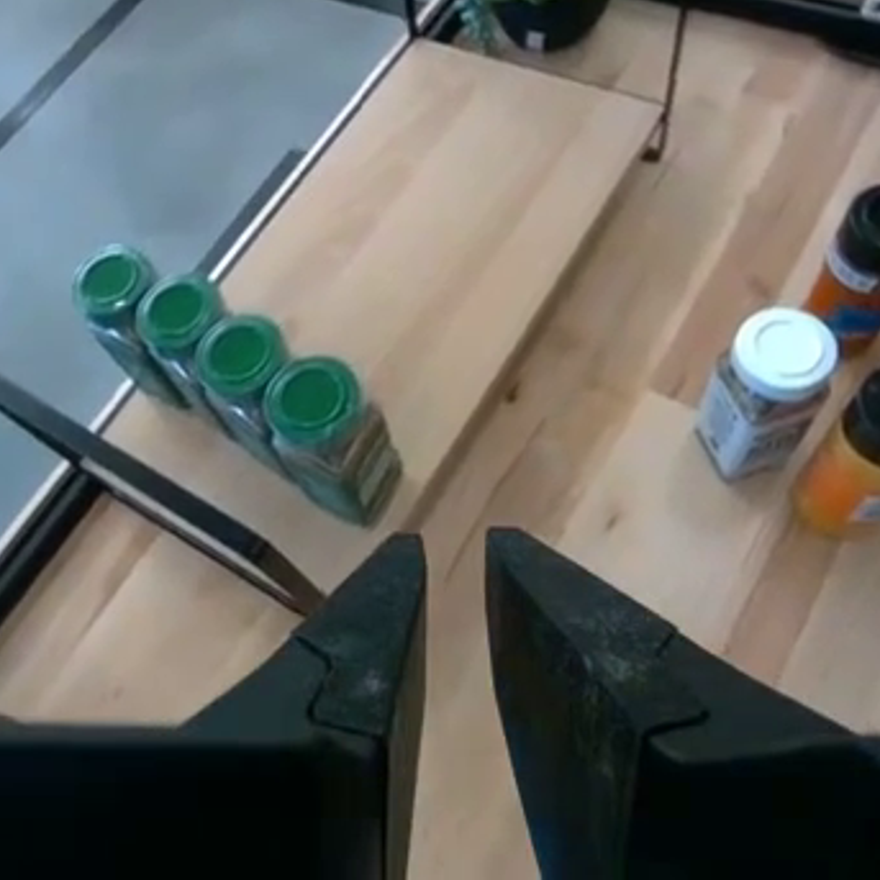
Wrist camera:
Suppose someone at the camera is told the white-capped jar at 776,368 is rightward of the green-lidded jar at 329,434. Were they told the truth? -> yes
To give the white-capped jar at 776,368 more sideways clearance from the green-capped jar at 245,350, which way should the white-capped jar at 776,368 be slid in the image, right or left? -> right
